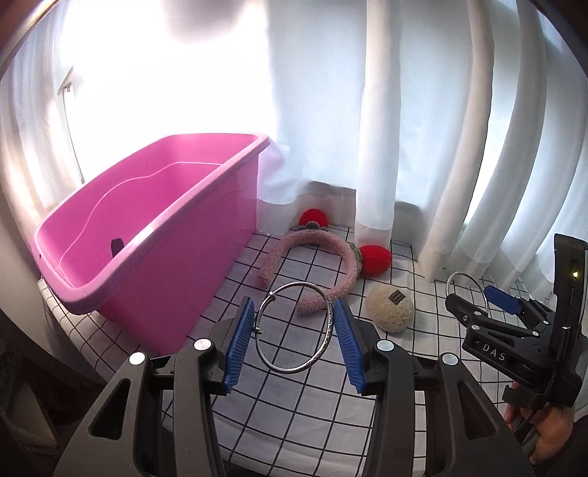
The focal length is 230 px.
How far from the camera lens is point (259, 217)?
42.4cm

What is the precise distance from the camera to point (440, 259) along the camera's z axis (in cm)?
32.5

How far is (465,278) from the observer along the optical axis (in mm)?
337

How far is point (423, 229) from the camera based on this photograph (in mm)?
371

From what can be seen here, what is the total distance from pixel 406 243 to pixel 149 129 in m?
0.58

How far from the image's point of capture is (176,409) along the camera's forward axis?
0.04 meters

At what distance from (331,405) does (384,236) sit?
274 millimetres

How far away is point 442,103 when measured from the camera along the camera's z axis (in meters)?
0.25

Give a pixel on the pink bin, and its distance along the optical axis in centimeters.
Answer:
[146,234], 14.8 centimeters

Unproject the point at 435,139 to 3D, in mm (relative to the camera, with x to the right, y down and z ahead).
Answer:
(234, -176, 291)

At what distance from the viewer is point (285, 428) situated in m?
0.20

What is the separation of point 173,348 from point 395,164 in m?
0.39

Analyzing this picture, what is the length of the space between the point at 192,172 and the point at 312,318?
0.36 meters

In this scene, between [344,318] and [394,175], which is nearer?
[344,318]

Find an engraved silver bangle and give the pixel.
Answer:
(294, 326)

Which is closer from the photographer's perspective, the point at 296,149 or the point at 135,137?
the point at 296,149

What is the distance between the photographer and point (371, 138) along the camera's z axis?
0.27m

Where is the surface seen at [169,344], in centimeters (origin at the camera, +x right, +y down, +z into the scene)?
(-15.6, 12.4, 23.3)
